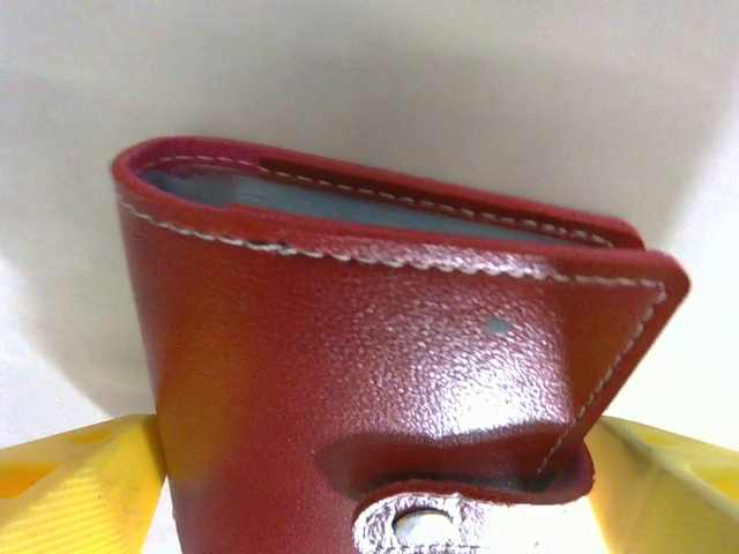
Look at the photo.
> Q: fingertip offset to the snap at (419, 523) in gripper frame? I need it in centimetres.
Right: 0.8 centimeters; down: 0.1 centimeters; back: 1.8 centimeters
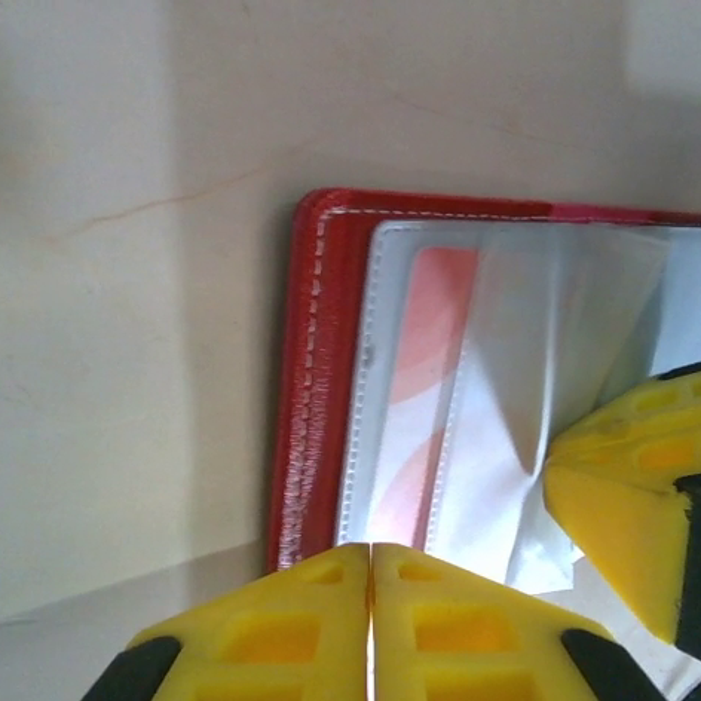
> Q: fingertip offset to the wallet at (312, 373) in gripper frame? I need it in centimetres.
Left: 1.0 centimeters; up: 2.9 centimeters; forward: 1.4 centimeters
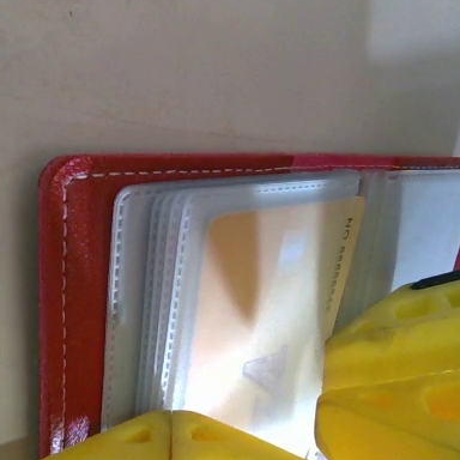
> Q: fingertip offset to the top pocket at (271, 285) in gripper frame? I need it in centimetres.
Right: 2.2 centimeters; up: 2.3 centimeters; forward: 2.1 centimeters
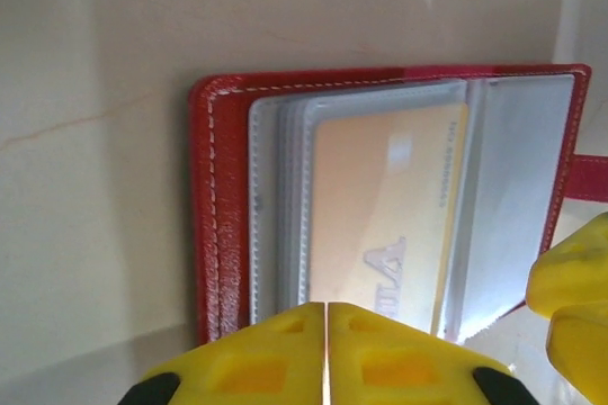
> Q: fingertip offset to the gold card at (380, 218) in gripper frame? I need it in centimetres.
Right: 1.3 centimeters; up: 1.1 centimeters; forward: 2.4 centimeters
